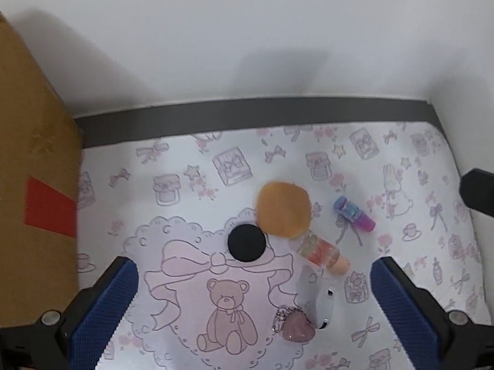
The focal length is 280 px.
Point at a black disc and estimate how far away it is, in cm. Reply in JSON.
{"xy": [246, 243], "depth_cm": 28.1}
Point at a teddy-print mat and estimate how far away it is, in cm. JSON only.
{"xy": [230, 313], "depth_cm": 26.1}
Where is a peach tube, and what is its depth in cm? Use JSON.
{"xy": [320, 252], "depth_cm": 27.9}
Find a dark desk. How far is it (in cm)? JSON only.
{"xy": [248, 107], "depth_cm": 34.8}
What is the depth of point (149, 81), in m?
0.29
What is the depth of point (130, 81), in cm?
28.0
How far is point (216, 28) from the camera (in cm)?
23.6
